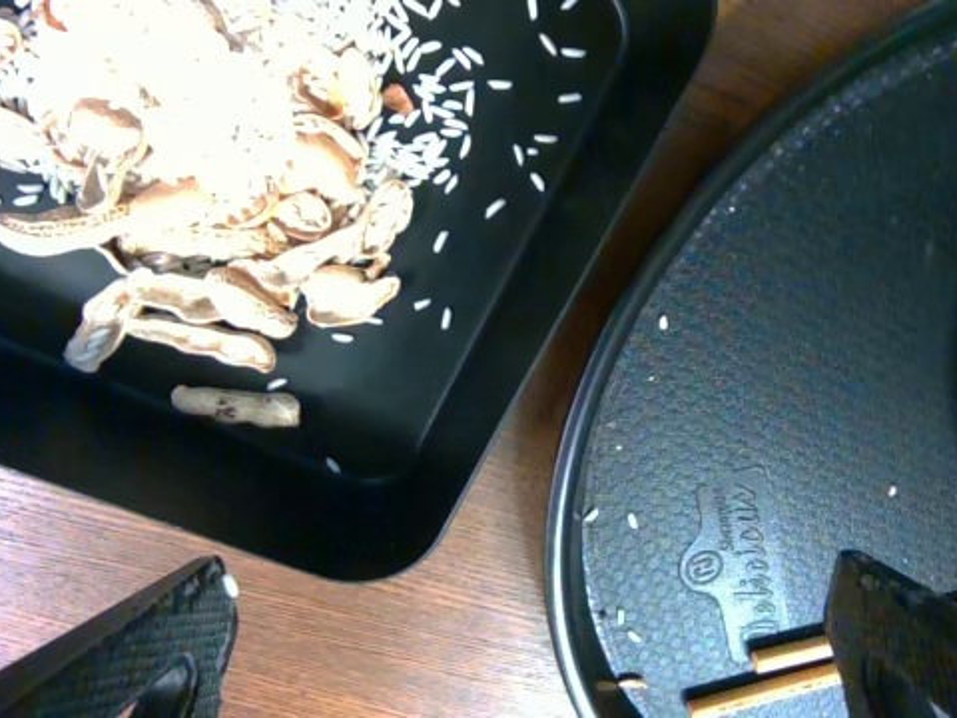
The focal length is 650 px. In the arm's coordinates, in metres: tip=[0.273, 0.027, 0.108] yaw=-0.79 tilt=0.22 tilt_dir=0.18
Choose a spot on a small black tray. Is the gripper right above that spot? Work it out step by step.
Small black tray: pixel (403, 391)
Spot straight below the gripper: (489, 388)
Offset right in the image: about -0.026 m
Offset up in the image: about -0.009 m
Image right, in the arm's axes = (cos(yaw), sin(yaw)) = (cos(-0.79), sin(-0.79)) = (0.704, -0.710)
Image up, in the arm's axes = (-sin(yaw), cos(yaw)) = (0.710, 0.704)
Move = offset right * image right + offset up * image up = -0.026 * (0.704, -0.710) + (-0.009) * (0.710, 0.704) = (-0.025, 0.012) m
Target = tip + move = (0.273, 0.027) + (-0.025, 0.012) = (0.248, 0.039) m
Distance to move = sqrt((-0.025)^2 + 0.012^2) = 0.028 m
Lined up (within 0.02 m)? 0.028 >= 0.02, so no
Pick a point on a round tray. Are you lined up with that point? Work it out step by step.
Round tray: pixel (770, 447)
Spot straight below the gripper: (489, 388)
Offset right in the image: about 0.102 m
Offset up in the image: about -0.033 m
Image right, in the arm's axes = (cos(yaw), sin(yaw)) = (cos(-0.79), sin(-0.79)) = (0.704, -0.710)
Image up, in the arm's axes = (-sin(yaw), cos(yaw)) = (0.710, 0.704)
Move = offset right * image right + offset up * image up = 0.102 * (0.704, -0.710) + (-0.033) * (0.710, 0.704) = (0.048, -0.096) m
Target = tip + move = (0.273, 0.027) + (0.048, -0.096) = (0.321, -0.069) m
Distance to move = sqrt(0.048^2 + (-0.096)^2) = 0.107 m
Lined up (within 0.02 m)? 0.107 >= 0.02, so no
